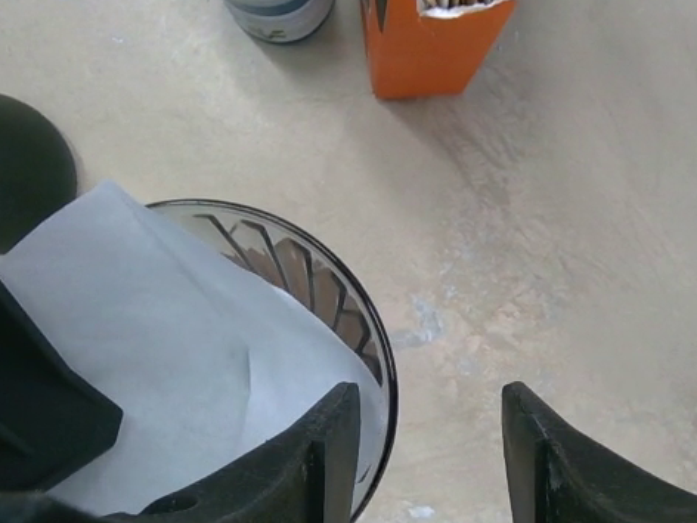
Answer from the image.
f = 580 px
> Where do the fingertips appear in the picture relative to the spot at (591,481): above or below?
above
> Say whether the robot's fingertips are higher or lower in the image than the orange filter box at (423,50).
lower
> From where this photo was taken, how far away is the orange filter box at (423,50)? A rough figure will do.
approximately 27 centimeters
